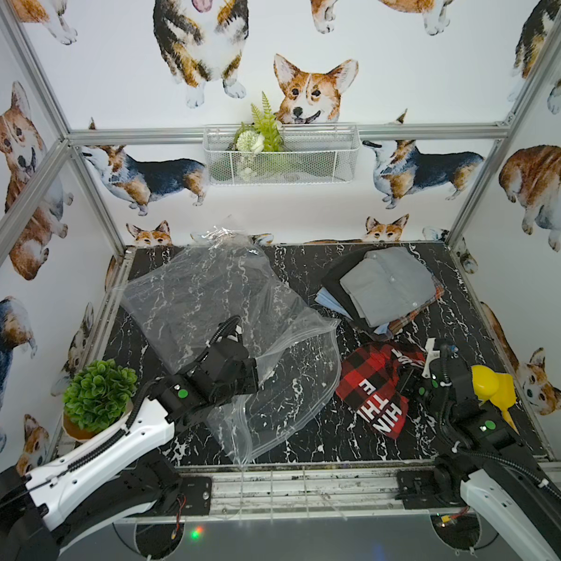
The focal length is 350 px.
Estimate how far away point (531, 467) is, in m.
0.526
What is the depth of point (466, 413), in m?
0.616
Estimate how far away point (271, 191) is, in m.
1.117
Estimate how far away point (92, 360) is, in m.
0.988
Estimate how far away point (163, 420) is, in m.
0.511
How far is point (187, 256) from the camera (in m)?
1.204
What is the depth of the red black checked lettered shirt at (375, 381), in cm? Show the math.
Edge pixels: (362, 421), (388, 341)
Real size ≈ 21.6 cm
Apparent size = √((388 - 362)² + (421 - 341)²) = 84 px
Depth = focal length × real size / apparent size = 350 × 21.6 / 84 = 90.0 cm
